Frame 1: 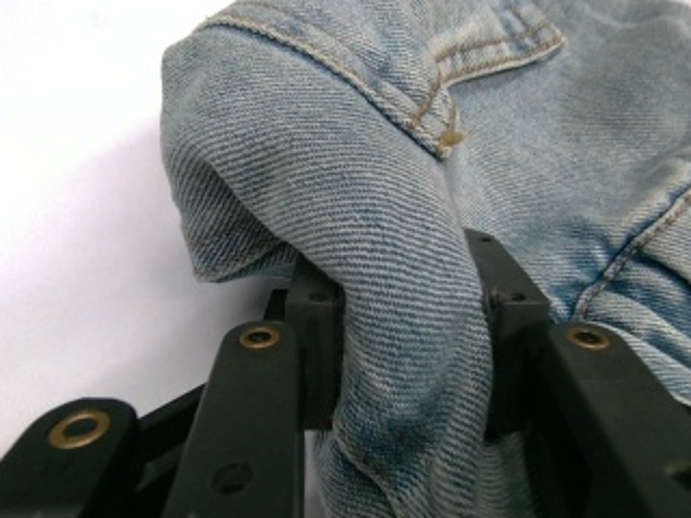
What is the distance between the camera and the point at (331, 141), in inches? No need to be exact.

3 inches

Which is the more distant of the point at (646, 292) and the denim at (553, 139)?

the denim at (553, 139)

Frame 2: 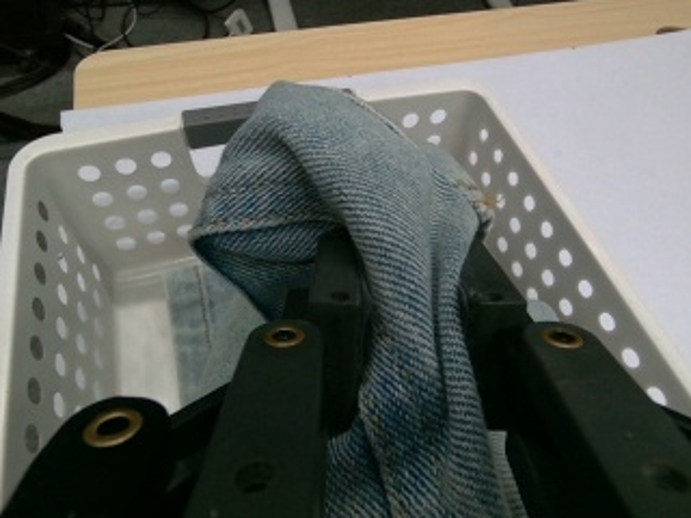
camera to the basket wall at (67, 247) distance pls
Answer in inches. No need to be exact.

8 inches

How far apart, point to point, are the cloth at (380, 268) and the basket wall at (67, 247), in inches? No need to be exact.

7 inches

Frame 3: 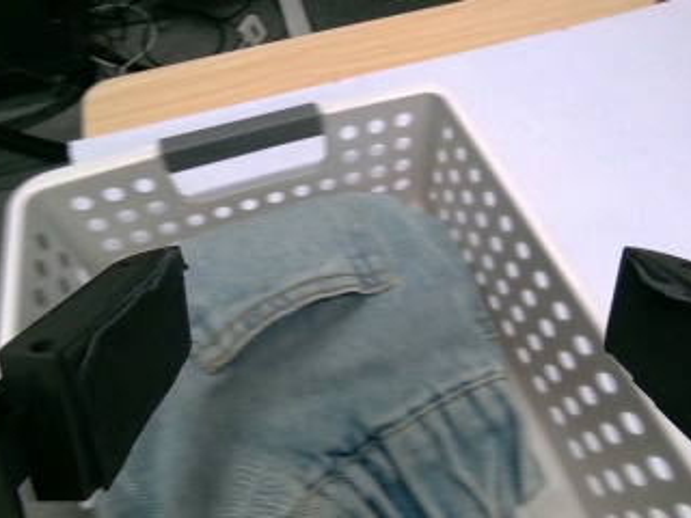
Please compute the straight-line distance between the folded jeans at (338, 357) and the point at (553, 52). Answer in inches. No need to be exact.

13 inches

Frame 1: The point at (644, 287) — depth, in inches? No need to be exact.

5 inches

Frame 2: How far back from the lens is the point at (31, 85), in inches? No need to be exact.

54 inches

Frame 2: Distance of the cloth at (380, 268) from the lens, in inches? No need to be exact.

3 inches

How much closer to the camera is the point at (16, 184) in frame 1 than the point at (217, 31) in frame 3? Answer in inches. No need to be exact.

58 inches

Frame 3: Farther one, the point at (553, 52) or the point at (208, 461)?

the point at (553, 52)

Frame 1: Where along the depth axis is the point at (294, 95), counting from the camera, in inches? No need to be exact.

3 inches

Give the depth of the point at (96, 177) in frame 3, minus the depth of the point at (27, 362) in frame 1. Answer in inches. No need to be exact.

4 inches

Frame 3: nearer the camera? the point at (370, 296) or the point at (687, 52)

the point at (370, 296)

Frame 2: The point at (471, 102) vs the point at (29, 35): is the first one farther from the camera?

no

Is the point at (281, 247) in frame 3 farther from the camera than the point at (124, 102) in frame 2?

no

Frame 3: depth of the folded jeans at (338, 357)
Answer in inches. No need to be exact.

7 inches

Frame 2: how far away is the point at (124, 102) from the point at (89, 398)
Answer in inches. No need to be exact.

10 inches

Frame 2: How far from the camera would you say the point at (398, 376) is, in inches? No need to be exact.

3 inches

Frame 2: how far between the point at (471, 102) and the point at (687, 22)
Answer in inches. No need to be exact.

16 inches

